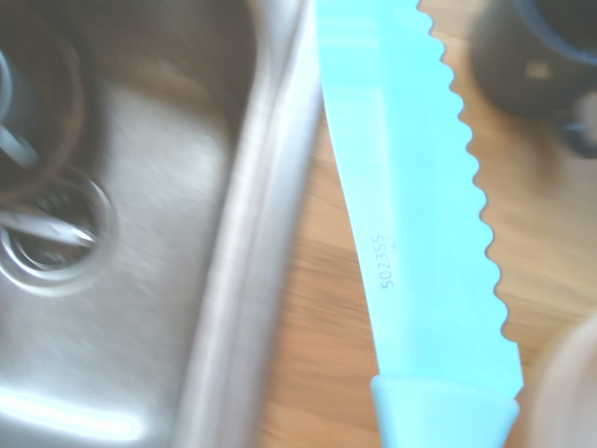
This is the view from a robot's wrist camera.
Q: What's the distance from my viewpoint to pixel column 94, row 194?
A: About 53 centimetres
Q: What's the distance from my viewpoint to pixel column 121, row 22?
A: About 53 centimetres
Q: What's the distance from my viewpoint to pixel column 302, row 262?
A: About 35 centimetres
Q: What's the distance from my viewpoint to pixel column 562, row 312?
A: About 35 centimetres
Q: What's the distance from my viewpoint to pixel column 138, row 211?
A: About 53 centimetres
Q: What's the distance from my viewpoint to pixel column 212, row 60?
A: About 53 centimetres
